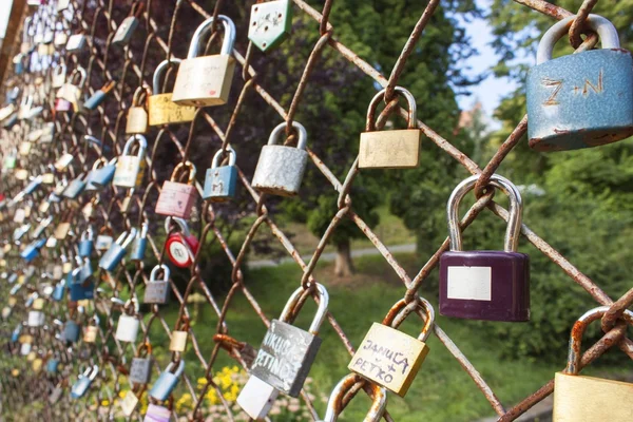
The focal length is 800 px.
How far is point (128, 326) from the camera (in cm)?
86.1
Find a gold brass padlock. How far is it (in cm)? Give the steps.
Pixel: (394, 348)
Opposite edges: (373, 381), (424, 300)
Size in the image = √((424 - 373)² + (381 - 300)²) = 96 px
Real size ≈ 6.1 cm
Distance from the camera = focal length · real size / size in the image = 800 · 6.1 / 96 = 50.8 cm
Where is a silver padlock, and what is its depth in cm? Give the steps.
Pixel: (290, 347)
Opposite edges: (273, 386), (319, 284)
Size in the image = √((319 - 273)² + (386 - 284)²) = 112 px
Real size ≈ 8.0 cm
Distance from the camera = focal length · real size / size in the image = 800 · 8.0 / 112 = 57.1 cm
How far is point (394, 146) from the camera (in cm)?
52.8
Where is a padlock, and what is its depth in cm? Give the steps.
Pixel: (485, 268)
Opposite edges: (477, 175), (486, 320)
Size in the image = √((486 - 477)² + (320 - 175)²) = 145 px
Real size ≈ 8.6 cm
Distance from the camera = focal length · real size / size in the image = 800 · 8.6 / 145 = 47.4 cm
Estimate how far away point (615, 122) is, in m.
0.42
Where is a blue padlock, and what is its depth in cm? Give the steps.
Pixel: (221, 178)
Opposite edges: (214, 202), (230, 147)
Size in the image = √((230 - 214)² + (202 - 147)²) = 57 px
Real size ≈ 4.8 cm
Distance from the camera = focal length · real size / size in the image = 800 · 4.8 / 57 = 67.4 cm
